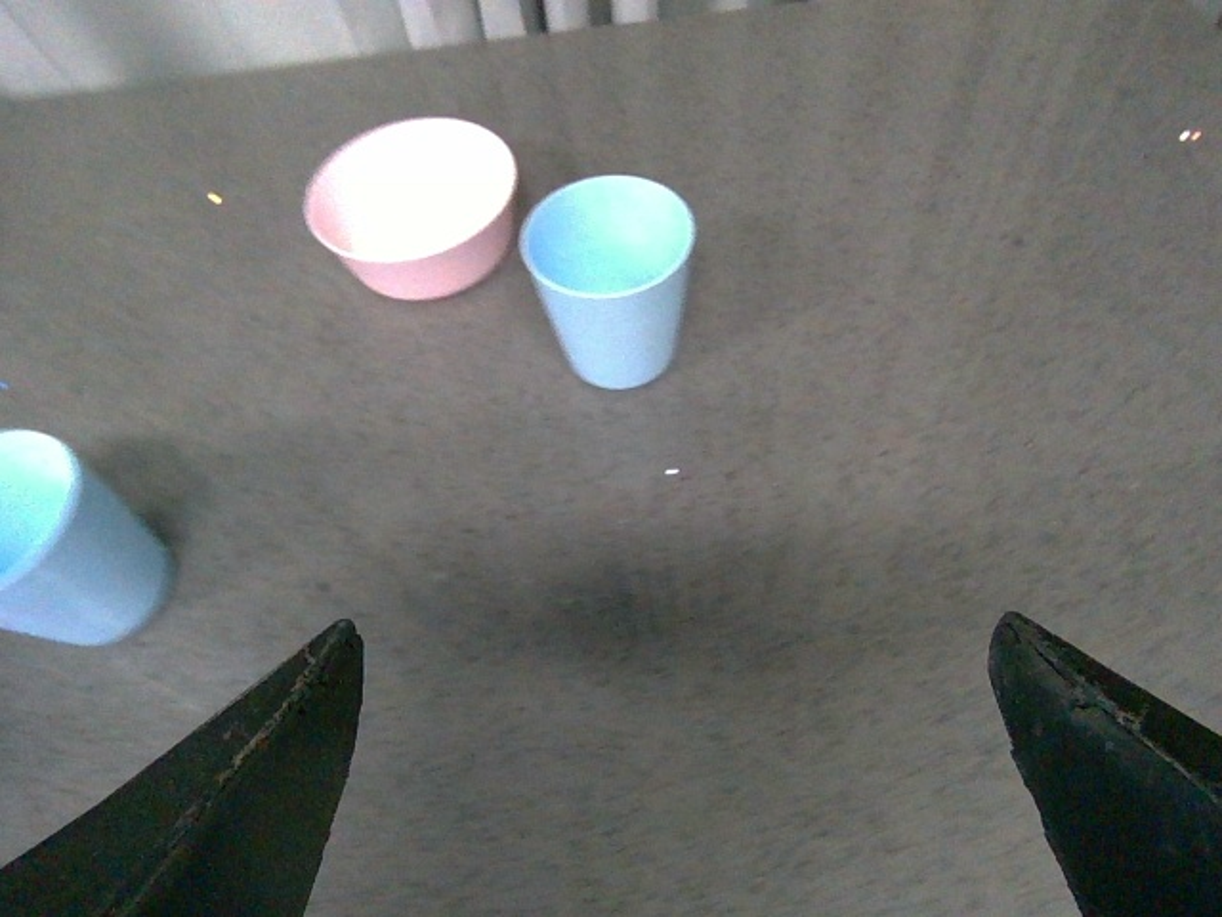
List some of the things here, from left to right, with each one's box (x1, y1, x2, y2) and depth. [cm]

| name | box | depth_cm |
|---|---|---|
| light blue cup | [0, 430, 174, 646] | 30.2 |
| pink bowl | [304, 118, 517, 300] | 47.9 |
| light blue cup | [519, 176, 695, 390] | 38.1 |

